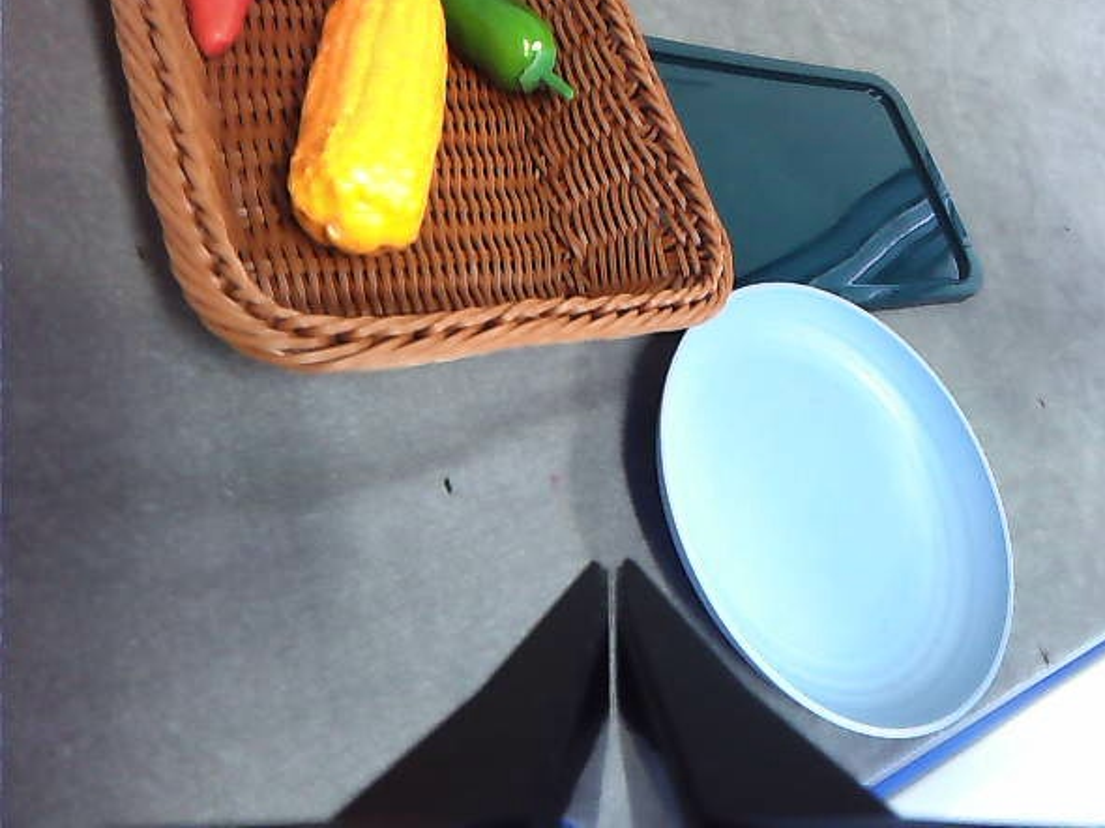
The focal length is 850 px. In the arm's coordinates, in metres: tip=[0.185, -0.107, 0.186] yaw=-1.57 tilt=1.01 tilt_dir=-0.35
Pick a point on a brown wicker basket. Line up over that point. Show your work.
Brown wicker basket: pixel (572, 229)
Going straight down, the gripper lands at: (340, 756)
Offset right in the image ≈ 0.055 m
Offset up in the image ≈ 0.205 m
Image right, in the arm's axes = (cos(yaw), sin(yaw)) = (cos(-1.57), sin(-1.57)) = (0.001, -1.000)
Image up, in the arm's axes = (-sin(yaw), cos(yaw)) = (1.000, 0.001)
Move = offset right × image right + offset up × image up = 0.055 × (0.001, -1.000) + 0.205 × (1.000, 0.001) = (0.205, -0.055) m
Goal = tip + move = (0.185, -0.107) + (0.205, -0.055) = (0.390, -0.162) m
Length of the move = √(0.205² + (-0.055)²) = 0.212 m
Lined up before moving (within 0.02 m)? 0.212 ≥ 0.02, so no
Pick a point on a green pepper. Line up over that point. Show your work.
Green pepper: pixel (493, 30)
Going straight down, the gripper lands at: (340, 756)
Offset right in the image ≈ 0.003 m
Offset up in the image ≈ 0.265 m
Image right, in the arm's axes = (cos(yaw), sin(yaw)) = (cos(-1.57), sin(-1.57)) = (0.001, -1.000)
Image up, in the arm's axes = (-sin(yaw), cos(yaw)) = (1.000, 0.001)
Move = offset right × image right + offset up × image up = 0.003 × (0.001, -1.000) + 0.265 × (1.000, 0.001) = (0.265, -0.003) m
Goal = tip + move = (0.185, -0.107) + (0.265, -0.003) = (0.450, -0.110) m
Length of the move = √(0.265² + (-0.003)²) = 0.265 m
Lined up before moving (within 0.02 m)? 0.265 ≥ 0.02, so no
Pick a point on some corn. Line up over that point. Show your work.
Corn: pixel (368, 143)
Going straight down, the gripper lands at: (340, 756)
Offset right in the image ≈ -0.037 m (as if seen from straight overhead; perspective puts the point's pixel right of the landing spot)
Offset up in the image ≈ 0.165 m
Image right, in the arm's axes = (cos(yaw), sin(yaw)) = (cos(-1.57), sin(-1.57)) = (0.001, -1.000)
Image up, in the arm's axes = (-sin(yaw), cos(yaw)) = (1.000, 0.001)
Move = offset right × image right + offset up × image up = -0.037 × (0.001, -1.000) + 0.165 × (1.000, 0.001) = (0.165, 0.037) m
Goal = tip + move = (0.185, -0.107) + (0.165, 0.037) = (0.350, -0.070) m
Length of the move = √(0.165² + 0.037²) = 0.169 m
Lined up before moving (within 0.02 m)? 0.169 ≥ 0.02, so no
